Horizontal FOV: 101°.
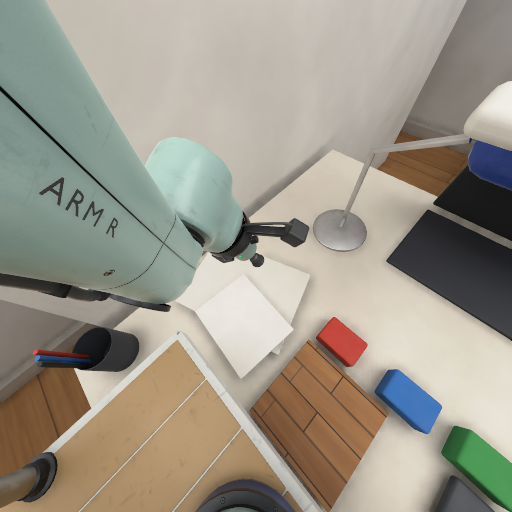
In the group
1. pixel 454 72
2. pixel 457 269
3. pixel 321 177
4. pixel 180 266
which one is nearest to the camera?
pixel 180 266

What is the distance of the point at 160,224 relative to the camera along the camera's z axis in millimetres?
109

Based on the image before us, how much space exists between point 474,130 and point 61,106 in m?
0.462

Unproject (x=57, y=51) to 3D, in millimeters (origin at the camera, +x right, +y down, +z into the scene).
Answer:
(-40, -42, 42)

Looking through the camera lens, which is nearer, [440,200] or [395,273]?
[395,273]

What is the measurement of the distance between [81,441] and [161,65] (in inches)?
24.82

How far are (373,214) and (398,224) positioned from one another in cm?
8.6

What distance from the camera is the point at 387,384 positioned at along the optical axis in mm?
463

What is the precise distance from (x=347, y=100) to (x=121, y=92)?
0.881 meters

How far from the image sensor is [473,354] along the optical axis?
1.696 ft

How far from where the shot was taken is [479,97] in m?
1.673

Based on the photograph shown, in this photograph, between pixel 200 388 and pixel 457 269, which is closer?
pixel 200 388

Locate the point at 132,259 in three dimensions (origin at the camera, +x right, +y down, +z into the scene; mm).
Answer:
(-55, 2, 93)

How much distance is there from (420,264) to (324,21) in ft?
2.387

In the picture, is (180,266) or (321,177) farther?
(321,177)

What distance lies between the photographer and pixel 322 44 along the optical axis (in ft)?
1.961

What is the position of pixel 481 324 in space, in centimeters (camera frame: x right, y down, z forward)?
(59.3, 18.0, 54.8)

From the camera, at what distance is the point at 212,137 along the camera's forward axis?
20.68 inches

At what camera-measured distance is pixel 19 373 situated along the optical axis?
120.5cm

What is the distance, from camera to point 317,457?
0.434m

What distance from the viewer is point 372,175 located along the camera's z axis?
0.848 m

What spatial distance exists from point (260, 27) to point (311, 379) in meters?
0.802

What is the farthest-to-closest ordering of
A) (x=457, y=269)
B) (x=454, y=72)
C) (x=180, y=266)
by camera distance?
(x=454, y=72) > (x=457, y=269) > (x=180, y=266)
